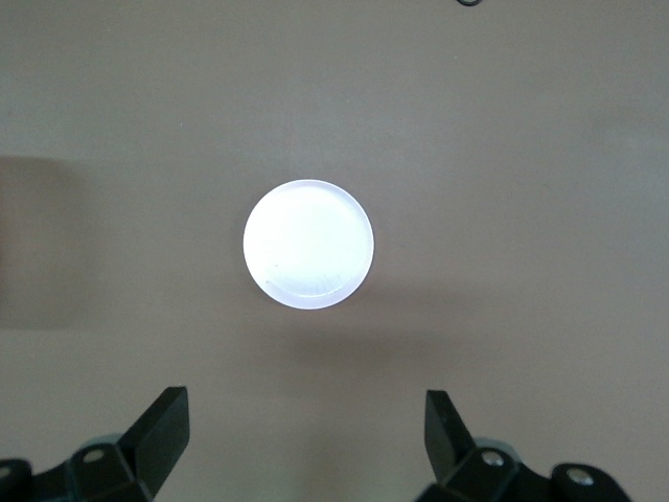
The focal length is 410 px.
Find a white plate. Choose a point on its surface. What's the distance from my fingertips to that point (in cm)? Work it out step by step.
Where the fingertips would meet: pixel (310, 400), depth ≈ 16.4 cm
White plate: pixel (307, 234), depth ≈ 58.4 cm
Ahead = object depth − fingertip depth = 58.4 − 16.4 = 42.0 cm
Right of the fingertips ≈ -3.1 cm
Down from the fingertips ≈ -8.5 cm
Straight-line distance = √(ahead² + right² + down²) = √(42.0² + (-3.1)² + (-8.5)²) = 43.0 cm
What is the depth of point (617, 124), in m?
0.558
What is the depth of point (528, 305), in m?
0.593
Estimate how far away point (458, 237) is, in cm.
58.3
